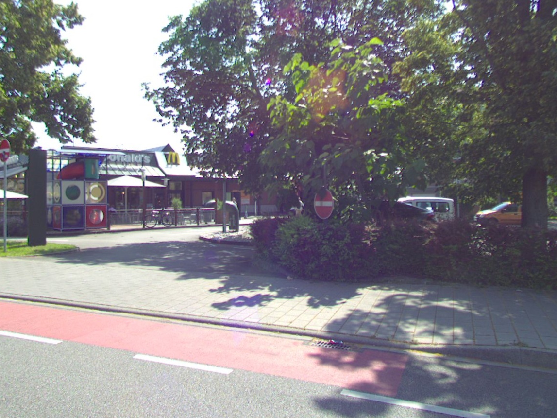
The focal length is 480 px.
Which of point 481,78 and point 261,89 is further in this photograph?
point 261,89

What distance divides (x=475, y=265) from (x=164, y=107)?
12579mm

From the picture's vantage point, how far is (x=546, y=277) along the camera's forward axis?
24.7ft

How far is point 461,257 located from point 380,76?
4.37 metres

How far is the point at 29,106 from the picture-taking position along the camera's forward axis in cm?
1567

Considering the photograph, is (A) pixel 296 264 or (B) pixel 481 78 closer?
(A) pixel 296 264

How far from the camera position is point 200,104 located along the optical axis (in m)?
18.1

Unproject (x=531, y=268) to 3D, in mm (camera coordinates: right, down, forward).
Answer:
(3656, 831, 7540)

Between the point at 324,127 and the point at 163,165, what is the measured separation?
95.1ft

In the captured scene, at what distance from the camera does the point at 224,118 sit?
1664 centimetres

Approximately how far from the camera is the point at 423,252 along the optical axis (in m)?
8.61

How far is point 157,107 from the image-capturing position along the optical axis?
1795 cm

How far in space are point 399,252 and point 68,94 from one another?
1311 centimetres

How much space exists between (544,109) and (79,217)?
21.4 meters

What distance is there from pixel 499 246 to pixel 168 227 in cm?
2292

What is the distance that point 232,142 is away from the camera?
60.9ft

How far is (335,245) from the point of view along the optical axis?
8.43 m

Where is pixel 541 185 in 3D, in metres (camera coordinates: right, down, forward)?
(4.76, -0.43, 9.43)

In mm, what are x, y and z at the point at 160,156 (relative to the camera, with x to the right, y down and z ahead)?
(-9530, -4112, 38169)

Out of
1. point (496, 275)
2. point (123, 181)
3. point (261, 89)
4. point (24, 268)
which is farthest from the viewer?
point (123, 181)

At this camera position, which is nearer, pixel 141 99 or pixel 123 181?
pixel 141 99

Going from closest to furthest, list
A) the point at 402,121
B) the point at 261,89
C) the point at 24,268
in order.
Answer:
the point at 24,268 → the point at 402,121 → the point at 261,89

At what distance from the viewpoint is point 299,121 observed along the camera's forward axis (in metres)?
10.0
